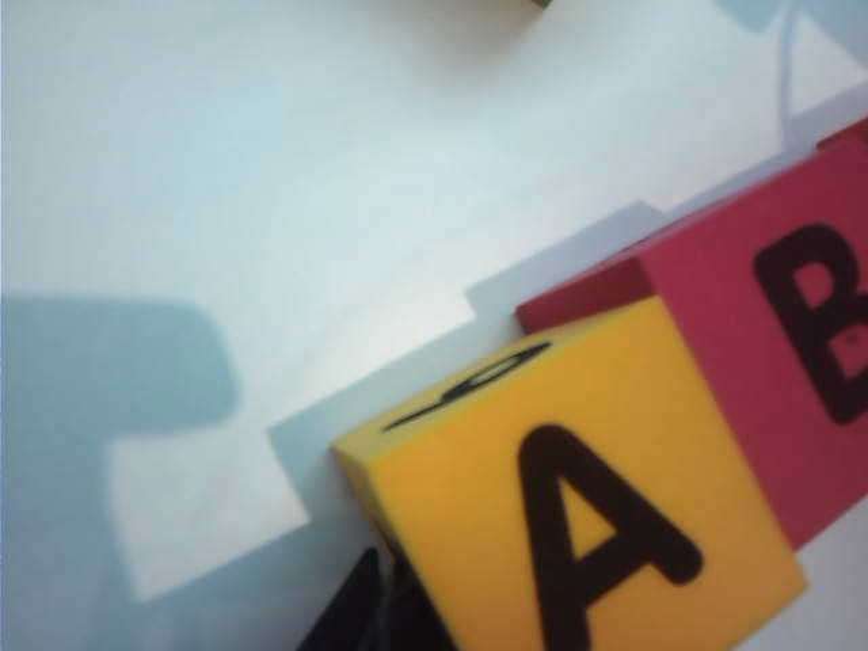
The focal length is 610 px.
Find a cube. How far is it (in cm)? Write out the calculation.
Pixel: (567, 494)
Endpoints: (430, 595), (733, 437)
Size in the image = √((733 − 430)² + (595 − 437)²) = 342 px
Real size ≈ 4.9 cm
Distance = focal length × real size / size in the image = 610 × 4.9 / 342 = 8.7 cm
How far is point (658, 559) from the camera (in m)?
0.084
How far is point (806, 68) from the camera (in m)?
0.174
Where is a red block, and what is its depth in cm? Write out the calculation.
Pixel: (754, 274)
Endpoints: (687, 218), (843, 512)
Size in the image = √((843 − 687)² + (512 − 218)²) = 333 px
Real size ≈ 5.1 cm
Distance = focal length × real size / size in the image = 610 × 5.1 / 333 = 9.3 cm
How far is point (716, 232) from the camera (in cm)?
9.6
